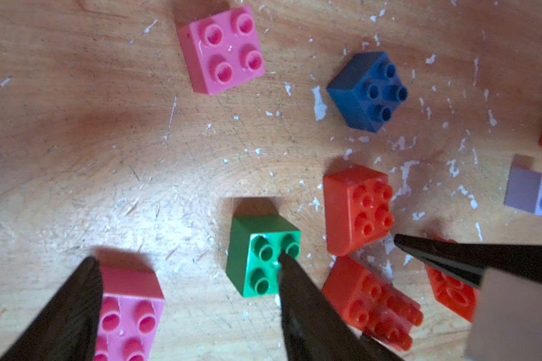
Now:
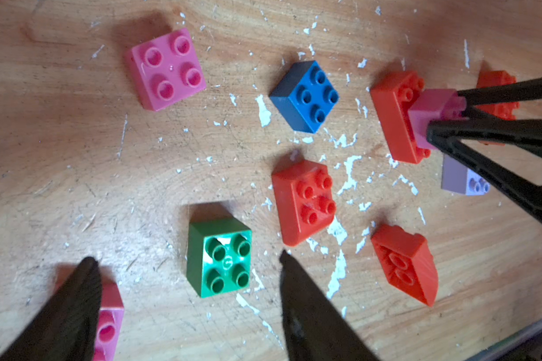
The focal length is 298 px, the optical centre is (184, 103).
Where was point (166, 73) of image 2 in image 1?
[225, 54]
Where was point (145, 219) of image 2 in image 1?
[188, 209]
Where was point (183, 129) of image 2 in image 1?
[234, 117]
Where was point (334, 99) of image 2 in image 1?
[403, 97]
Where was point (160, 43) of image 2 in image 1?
[221, 20]
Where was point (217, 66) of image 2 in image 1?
[274, 51]
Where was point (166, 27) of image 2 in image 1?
[224, 4]
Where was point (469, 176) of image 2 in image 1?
[541, 194]
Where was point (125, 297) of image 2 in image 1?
[163, 287]
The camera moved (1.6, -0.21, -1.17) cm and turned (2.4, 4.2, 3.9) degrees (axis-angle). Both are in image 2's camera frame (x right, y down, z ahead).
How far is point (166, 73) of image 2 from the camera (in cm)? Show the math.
Same point in image 1: (225, 54)
Lens distortion: small
With the camera's turn undone = (225, 54) rotated by (-2.4, -4.2, -3.9) degrees = (200, 65)
Shift in x = 200 - 166 = 34 px
Pixels from centre = 200 - 184 = 16 px
Depth = (focal length × move right - pixels from centre × move ahead) / shift = (298 × 1.6 - 16 × (-1.17)) / 34 = (476.8 - (-18.72)) / 34 = 495.52 / 34 = 14.6 cm
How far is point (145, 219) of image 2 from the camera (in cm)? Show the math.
Same point in image 1: (188, 209)
Lens distortion: small, but non-square pixels can throw off triangulation
Depth ≈ 16.5 cm
